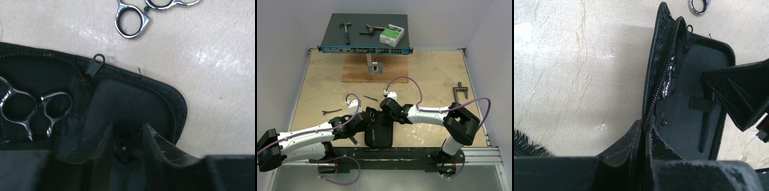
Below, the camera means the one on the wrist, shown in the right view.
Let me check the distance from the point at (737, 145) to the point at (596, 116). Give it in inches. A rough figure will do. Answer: 9
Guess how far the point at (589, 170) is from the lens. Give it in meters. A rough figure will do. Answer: 0.03
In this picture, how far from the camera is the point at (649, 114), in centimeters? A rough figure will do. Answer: 13
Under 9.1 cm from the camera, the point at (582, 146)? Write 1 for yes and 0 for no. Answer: 0
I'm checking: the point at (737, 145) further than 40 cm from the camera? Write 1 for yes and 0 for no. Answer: 0
